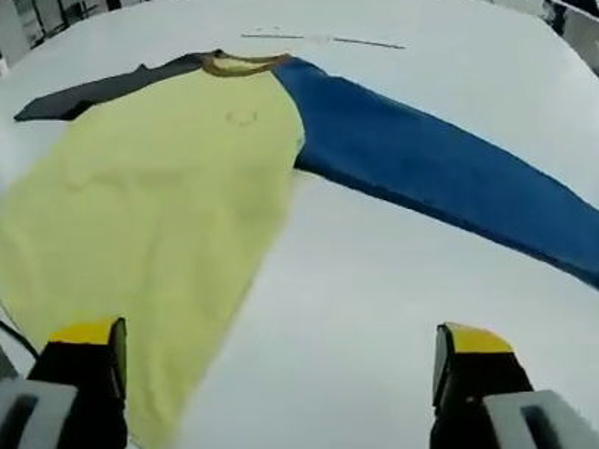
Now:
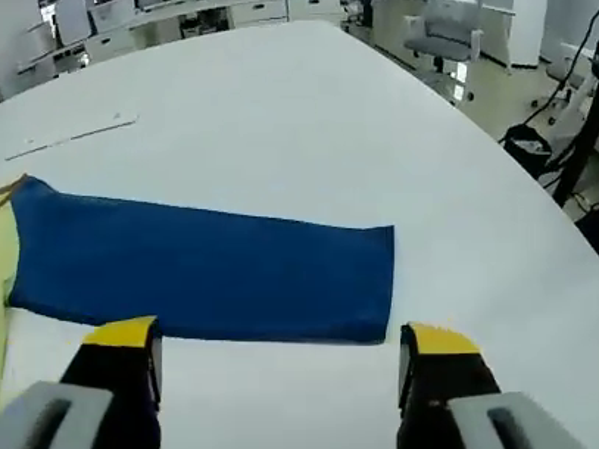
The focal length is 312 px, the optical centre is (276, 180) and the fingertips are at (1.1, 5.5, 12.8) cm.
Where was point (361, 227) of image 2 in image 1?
out of view
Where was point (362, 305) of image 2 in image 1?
out of view
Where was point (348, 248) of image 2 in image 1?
[591, 220]
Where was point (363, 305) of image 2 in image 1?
out of view
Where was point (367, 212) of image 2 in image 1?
[595, 200]
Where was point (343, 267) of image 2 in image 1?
[591, 232]
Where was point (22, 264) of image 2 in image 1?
[310, 133]
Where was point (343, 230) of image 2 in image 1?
[589, 207]
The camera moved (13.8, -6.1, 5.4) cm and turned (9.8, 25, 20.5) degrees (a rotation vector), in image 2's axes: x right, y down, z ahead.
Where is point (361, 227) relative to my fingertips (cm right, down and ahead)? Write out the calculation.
Same point in image 1: out of view, so can't triangulate
Estimated depth ~ 23.0 cm
Right of the camera ~ 6.5 cm
Down from the camera ~ 3.5 cm
From the fingertips = (right, down, depth) - fingertips = (6.5, 3.5, 23.0) - (1.1, 5.5, 12.8) = (5.4, -2.0, 10.2) cm
Is that point where the fingertips would close? no
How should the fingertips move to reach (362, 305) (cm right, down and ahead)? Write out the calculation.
Same point in image 1: out of view, so can't triangulate
Estimated depth ~ 17.6 cm
Right of the camera ~ 5.3 cm
Down from the camera ~ 7.7 cm
From the fingertips = (right, down, depth) - fingertips = (5.3, 7.7, 17.6) - (1.1, 5.5, 12.8) = (4.2, 2.2, 4.8) cm
Is that point where the fingertips would close? no
